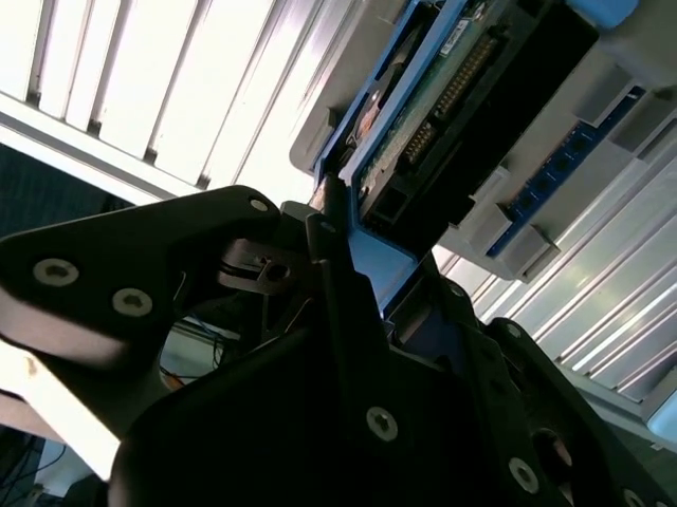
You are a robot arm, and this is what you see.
[request] Of the spot at (536, 482) and the spot at (78, 76), which has the smaller depth?
[reply] spot at (536, 482)
[request] How far away from the viewer does the spot at (191, 344) sit in centimetres? No need to be exact. Digits only.
[reply] 131
[request] The spot at (308, 148) and the spot at (267, 204): which of them is farther from the lens?
[reply] spot at (308, 148)
[request] What distance is the spot at (421, 193) from the camera at in centimetres? No need to be exact. Digits only.
[reply] 12
